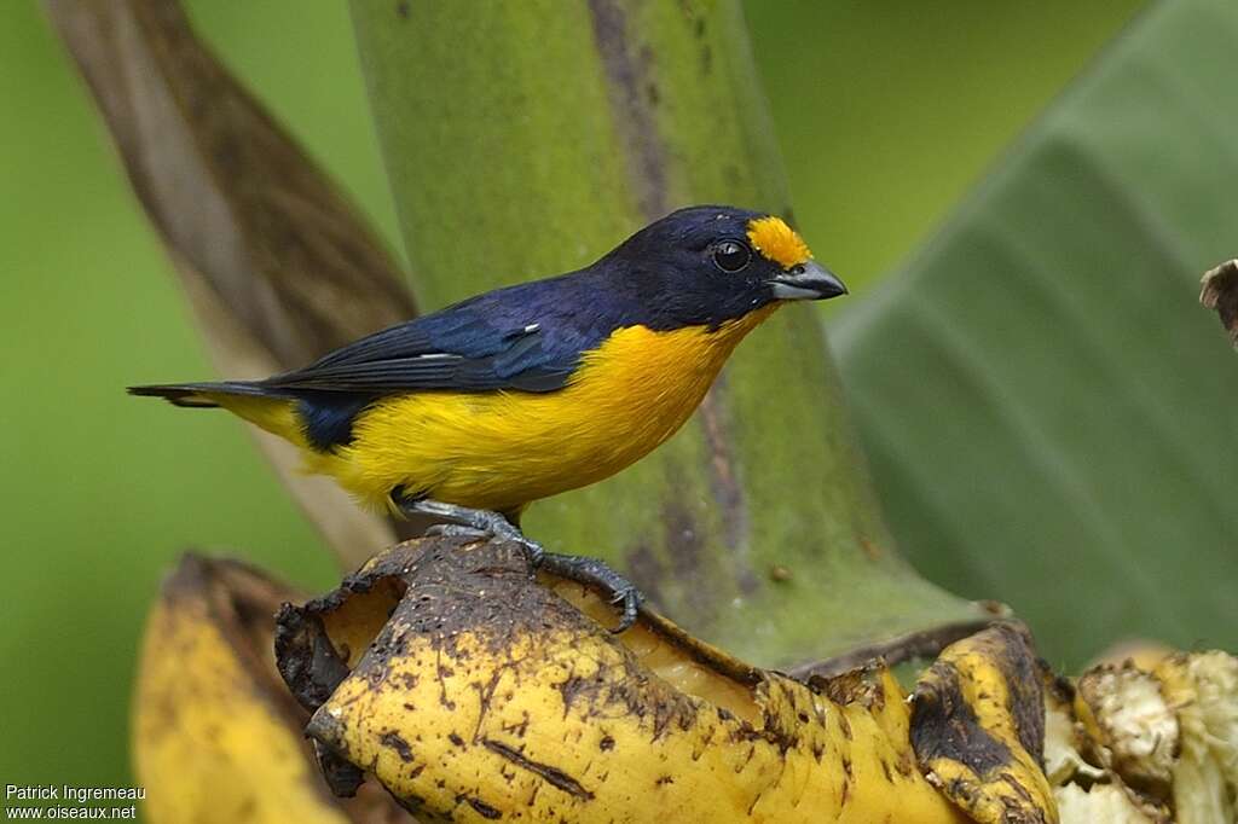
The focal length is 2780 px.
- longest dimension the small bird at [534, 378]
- 11.4 cm
